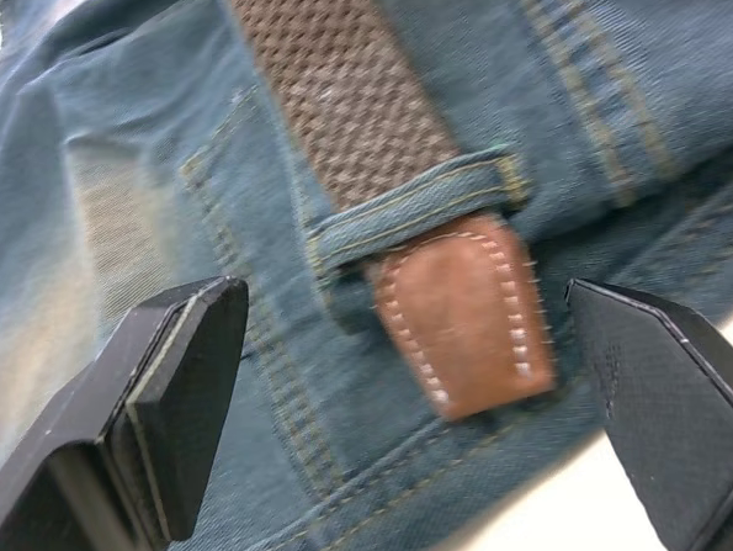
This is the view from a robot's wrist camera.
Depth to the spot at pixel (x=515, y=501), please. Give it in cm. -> 10.2 cm
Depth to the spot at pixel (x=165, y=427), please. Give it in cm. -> 5.8 cm
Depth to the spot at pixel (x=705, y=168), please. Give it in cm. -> 9.4 cm
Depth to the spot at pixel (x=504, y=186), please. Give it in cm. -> 9.6 cm
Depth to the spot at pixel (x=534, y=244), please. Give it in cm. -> 10.7 cm
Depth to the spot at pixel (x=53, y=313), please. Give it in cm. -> 17.8 cm
